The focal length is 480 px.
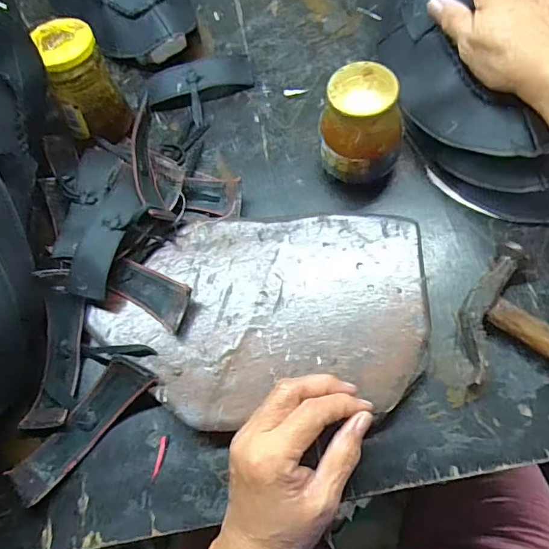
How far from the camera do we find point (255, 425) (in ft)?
0.998

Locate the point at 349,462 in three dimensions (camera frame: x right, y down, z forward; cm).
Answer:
(4.7, 11.7, 29.9)

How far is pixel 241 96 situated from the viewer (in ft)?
1.615

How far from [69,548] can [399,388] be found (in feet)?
0.865

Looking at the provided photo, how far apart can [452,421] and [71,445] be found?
289mm

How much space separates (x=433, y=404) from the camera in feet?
1.180

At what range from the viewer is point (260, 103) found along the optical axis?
0.489 meters

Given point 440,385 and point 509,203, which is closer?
point 440,385

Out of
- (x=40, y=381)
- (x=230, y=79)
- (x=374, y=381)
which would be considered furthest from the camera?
(x=230, y=79)

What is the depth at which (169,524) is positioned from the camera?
13.70 inches

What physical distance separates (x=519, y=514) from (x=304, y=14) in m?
0.564

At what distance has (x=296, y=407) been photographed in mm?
305

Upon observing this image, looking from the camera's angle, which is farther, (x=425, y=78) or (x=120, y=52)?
(x=120, y=52)

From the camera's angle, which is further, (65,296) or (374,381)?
(65,296)

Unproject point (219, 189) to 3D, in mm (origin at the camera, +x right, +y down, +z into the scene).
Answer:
(-50, -77, 440)

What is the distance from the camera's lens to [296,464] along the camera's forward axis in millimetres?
289

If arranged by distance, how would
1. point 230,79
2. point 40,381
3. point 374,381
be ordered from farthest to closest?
point 230,79, point 40,381, point 374,381

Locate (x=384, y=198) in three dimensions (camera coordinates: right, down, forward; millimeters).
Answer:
(99, -68, 433)

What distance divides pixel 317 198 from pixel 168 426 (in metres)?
0.233

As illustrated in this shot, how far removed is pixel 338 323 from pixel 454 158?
6.95 inches

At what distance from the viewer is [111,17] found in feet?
1.630

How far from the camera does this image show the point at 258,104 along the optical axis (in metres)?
0.489

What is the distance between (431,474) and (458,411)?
5.0cm
